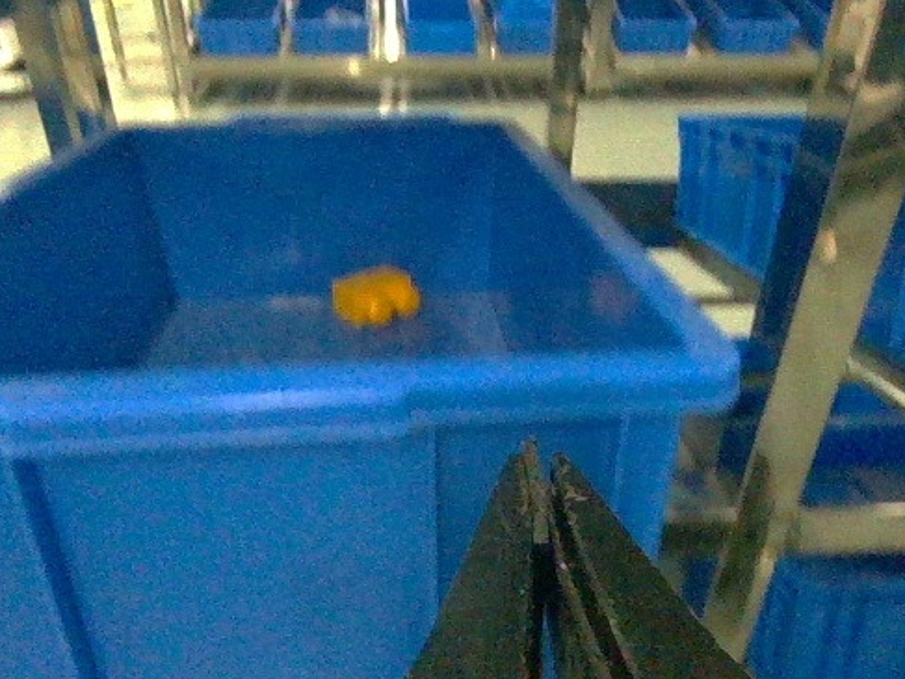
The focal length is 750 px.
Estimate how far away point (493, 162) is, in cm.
69.0
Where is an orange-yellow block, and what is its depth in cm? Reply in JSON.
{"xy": [376, 294], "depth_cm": 65.9}
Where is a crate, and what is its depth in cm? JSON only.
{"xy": [175, 503], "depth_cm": 24.7}
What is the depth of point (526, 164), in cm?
55.3
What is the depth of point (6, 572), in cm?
25.5
